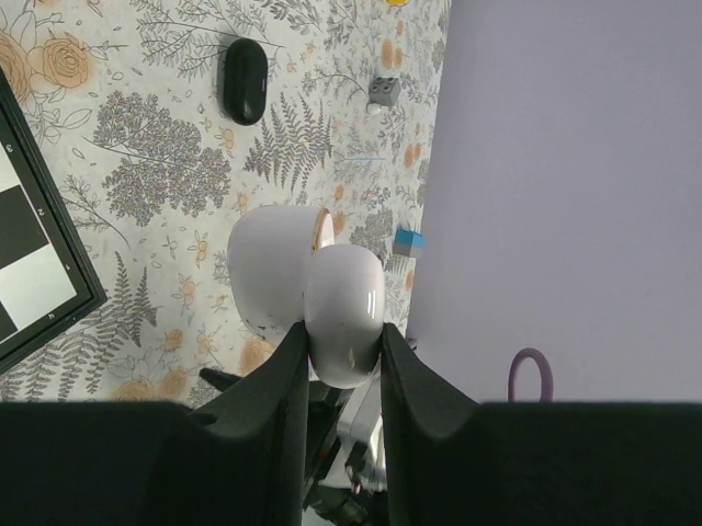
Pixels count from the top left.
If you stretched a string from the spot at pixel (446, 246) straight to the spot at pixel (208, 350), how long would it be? About 622 mm, straight-line.
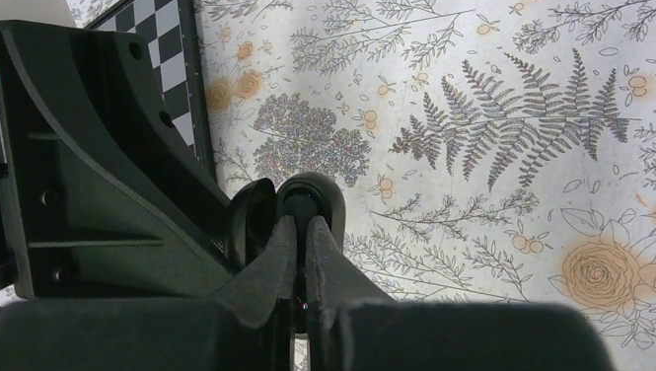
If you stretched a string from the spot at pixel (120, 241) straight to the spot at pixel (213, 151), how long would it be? About 301 mm, straight-line.
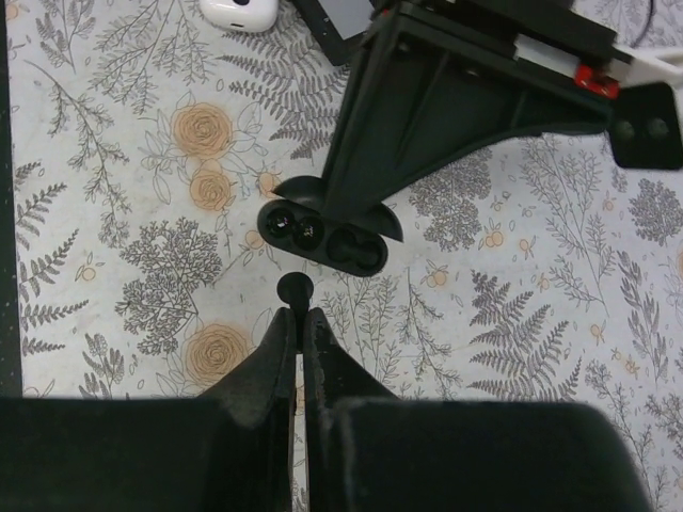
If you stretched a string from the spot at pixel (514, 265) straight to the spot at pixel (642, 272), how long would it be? About 127 mm, straight-line.
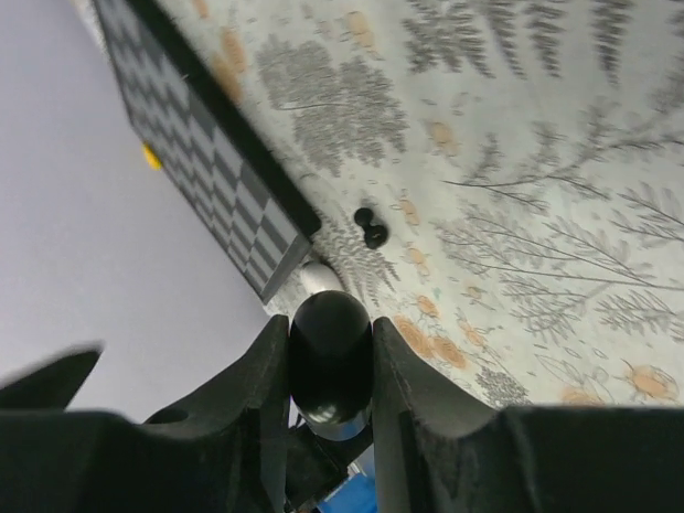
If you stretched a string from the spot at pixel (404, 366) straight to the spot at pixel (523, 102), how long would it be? About 112 mm, straight-line.
